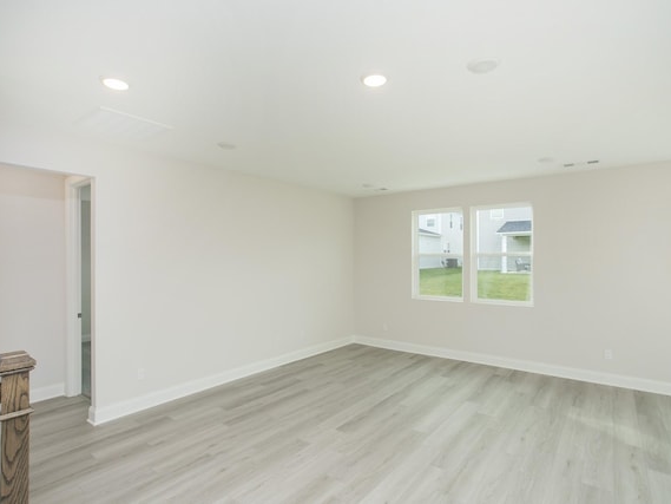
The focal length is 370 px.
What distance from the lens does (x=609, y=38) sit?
6.11 ft

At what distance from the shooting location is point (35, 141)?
3131 millimetres

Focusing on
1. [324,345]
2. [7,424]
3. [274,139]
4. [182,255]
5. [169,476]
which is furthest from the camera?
[324,345]

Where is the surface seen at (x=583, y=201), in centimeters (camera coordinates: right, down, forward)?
(315, -65, 470)

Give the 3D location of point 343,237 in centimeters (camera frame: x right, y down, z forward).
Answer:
(15, -26, 664)

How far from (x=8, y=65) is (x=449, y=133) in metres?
3.14

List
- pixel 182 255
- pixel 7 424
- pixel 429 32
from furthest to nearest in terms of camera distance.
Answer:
pixel 182 255 → pixel 429 32 → pixel 7 424

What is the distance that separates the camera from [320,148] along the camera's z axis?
3.72 meters

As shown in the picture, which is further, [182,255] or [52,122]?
[182,255]

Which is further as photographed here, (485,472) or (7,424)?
(485,472)

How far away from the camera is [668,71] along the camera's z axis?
2201 mm

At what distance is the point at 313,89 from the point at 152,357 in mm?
3186

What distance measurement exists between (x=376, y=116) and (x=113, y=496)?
10.6 ft

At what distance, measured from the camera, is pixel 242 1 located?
5.24 ft

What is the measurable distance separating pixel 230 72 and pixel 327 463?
2800 mm

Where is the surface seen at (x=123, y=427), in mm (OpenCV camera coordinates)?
(-1939, 1604, 3381)

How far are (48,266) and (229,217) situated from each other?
2.02 meters

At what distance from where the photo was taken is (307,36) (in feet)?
6.04

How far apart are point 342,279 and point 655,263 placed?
428cm

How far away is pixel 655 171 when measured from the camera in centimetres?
427

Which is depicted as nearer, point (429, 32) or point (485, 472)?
point (429, 32)

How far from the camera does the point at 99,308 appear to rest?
3.52 metres

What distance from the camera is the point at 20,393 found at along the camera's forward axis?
1.55 meters
